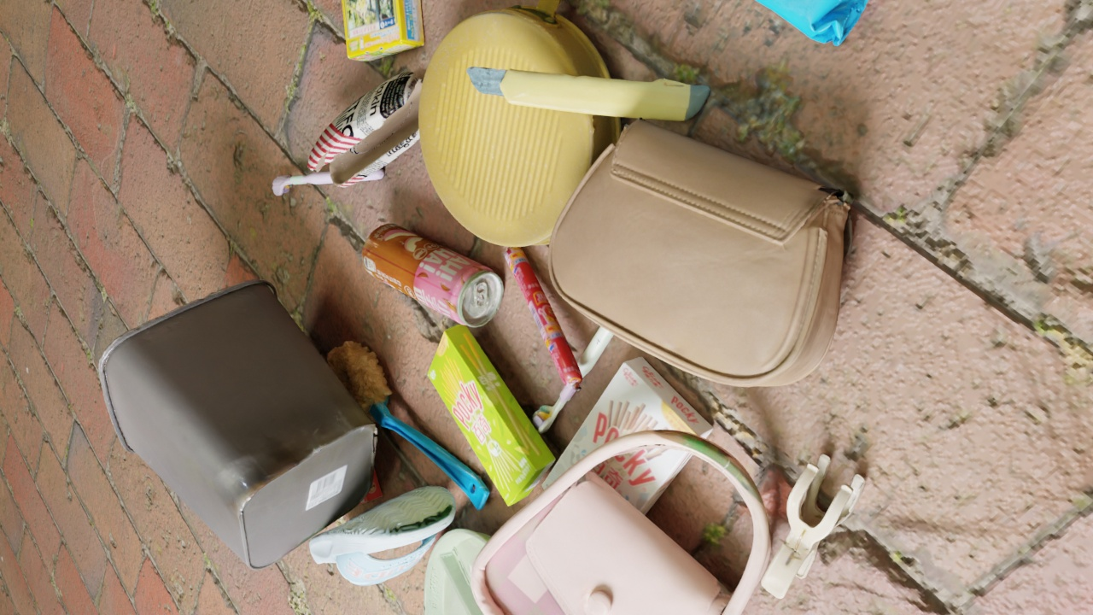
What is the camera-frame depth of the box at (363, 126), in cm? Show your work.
Edge pixels: (308, 167), (416, 73)
Actual span across the view ≈ 14.3 cm
Span in pixels = √((416 - 308)² + (167 - 73)²) = 143 px
Focal length ≈ 780 px
Depth = focal length × actual span / span in pixels = 780 × 14.3 / 143 = 78.0 cm
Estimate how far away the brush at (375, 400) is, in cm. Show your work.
Edge pixels: (338, 346), (479, 509)
Actual span across the view ≈ 22.7 cm
Span in pixels = √((479 - 338)² + (509 - 346)²) = 216 px
Depth = focal length × actual span / span in pixels = 780 × 22.7 / 216 = 82.0 cm
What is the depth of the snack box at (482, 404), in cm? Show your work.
Edge pixels: (439, 341), (535, 486)
Actual span across the view ≈ 16.1 cm
Span in pixels = √((535 - 439)² + (486 - 341)²) = 174 px
Depth = focal length × actual span / span in pixels = 780 × 16.1 / 174 = 72.2 cm
